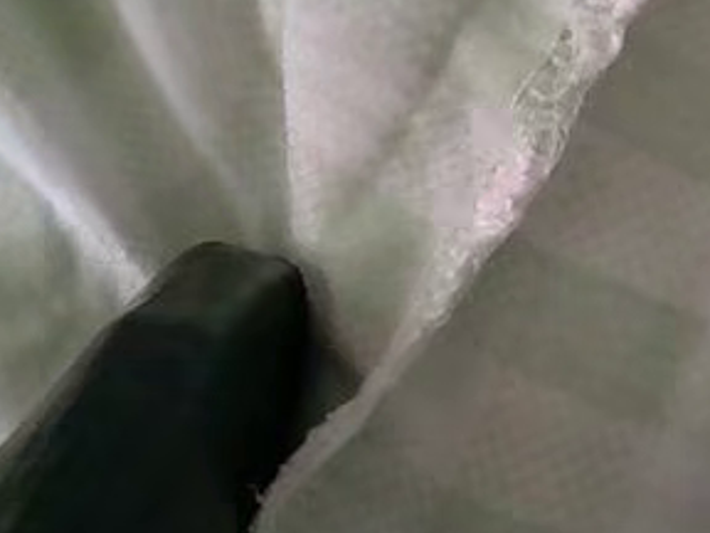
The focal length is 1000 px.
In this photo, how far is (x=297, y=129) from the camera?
9.0 cm

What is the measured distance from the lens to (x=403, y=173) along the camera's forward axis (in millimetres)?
87

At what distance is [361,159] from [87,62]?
0.99 inches

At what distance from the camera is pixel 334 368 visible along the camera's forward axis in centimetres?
9.1

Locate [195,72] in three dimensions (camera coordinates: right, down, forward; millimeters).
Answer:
(-14, -17, 91)

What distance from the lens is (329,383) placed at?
9.3 cm

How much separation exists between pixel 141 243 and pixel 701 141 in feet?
0.16

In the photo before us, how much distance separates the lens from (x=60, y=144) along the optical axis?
0.299 feet

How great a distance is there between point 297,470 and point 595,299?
2.9 centimetres

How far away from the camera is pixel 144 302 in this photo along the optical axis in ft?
0.30

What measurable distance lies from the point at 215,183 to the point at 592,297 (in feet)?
0.12

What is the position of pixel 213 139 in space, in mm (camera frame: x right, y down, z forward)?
(-12, -11, 92)

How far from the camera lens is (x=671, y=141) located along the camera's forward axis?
7.8cm

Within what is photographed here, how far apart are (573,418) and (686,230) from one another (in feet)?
0.06

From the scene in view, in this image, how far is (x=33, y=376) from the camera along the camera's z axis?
0.10 m

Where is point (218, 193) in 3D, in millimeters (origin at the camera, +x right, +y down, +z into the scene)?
(-12, -7, 93)

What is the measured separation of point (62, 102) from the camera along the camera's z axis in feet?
0.30
